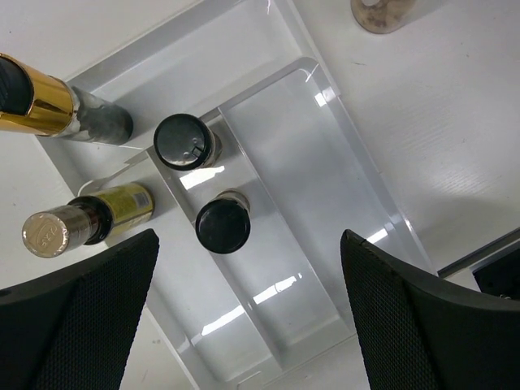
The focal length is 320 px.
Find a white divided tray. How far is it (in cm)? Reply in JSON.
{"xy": [248, 314], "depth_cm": 33.8}
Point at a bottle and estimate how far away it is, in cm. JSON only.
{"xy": [98, 215], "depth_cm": 22.7}
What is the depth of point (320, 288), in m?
0.352
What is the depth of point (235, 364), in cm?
35.7
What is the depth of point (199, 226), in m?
0.236
